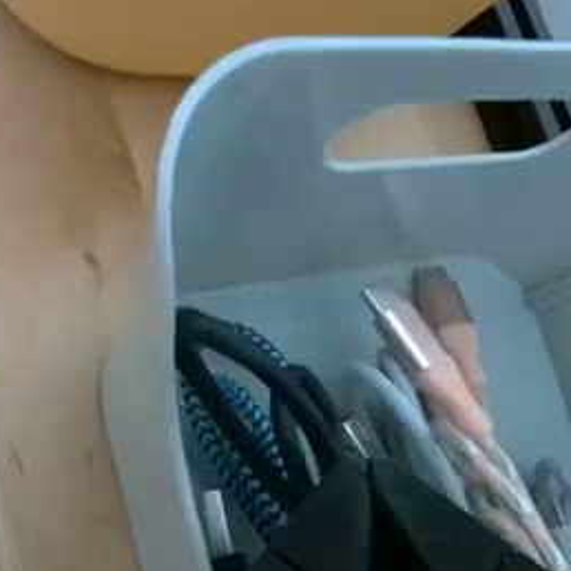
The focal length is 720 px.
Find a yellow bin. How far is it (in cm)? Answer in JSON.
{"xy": [138, 16], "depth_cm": 14.7}
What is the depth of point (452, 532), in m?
0.08
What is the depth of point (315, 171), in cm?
12.7
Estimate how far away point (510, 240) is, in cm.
17.9
